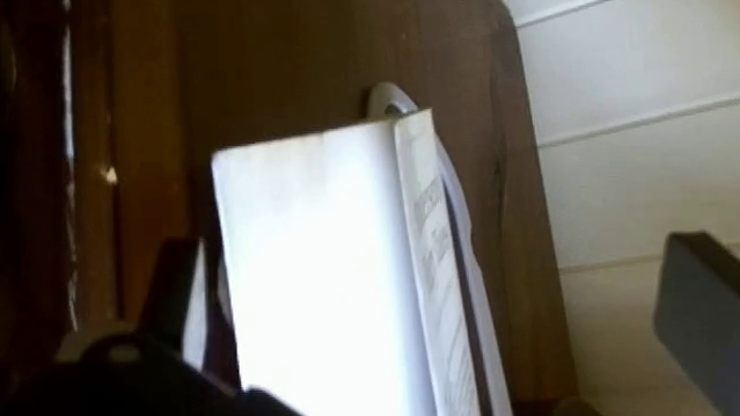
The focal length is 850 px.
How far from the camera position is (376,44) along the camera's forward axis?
0.368 metres

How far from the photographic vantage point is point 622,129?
528 mm

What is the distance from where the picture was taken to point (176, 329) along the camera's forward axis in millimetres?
123

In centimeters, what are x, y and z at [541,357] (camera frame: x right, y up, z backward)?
(9.0, -7.9, -47.1)

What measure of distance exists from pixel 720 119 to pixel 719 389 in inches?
15.40

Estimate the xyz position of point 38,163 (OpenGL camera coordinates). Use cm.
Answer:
(-9.6, 1.3, -23.6)

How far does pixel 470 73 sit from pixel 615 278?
0.532ft

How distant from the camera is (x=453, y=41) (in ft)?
1.471

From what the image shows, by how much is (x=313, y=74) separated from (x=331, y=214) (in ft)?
0.413

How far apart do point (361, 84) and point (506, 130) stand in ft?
0.535

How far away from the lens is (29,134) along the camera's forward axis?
249 millimetres

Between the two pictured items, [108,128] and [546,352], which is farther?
[546,352]

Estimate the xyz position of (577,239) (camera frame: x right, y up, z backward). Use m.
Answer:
(0.125, -0.018, -0.538)

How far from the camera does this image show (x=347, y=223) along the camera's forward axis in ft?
0.664

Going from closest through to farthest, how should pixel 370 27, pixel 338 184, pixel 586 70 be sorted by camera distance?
pixel 338 184
pixel 370 27
pixel 586 70

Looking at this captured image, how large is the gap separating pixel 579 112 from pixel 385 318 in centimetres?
36.6

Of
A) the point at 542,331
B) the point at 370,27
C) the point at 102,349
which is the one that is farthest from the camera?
the point at 542,331

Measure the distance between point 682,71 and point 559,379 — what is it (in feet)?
0.632

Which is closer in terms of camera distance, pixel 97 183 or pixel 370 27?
pixel 97 183

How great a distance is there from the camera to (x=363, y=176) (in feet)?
0.657

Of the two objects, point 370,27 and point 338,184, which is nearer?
point 338,184

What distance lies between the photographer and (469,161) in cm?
43.1

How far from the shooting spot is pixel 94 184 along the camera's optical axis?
0.704 feet
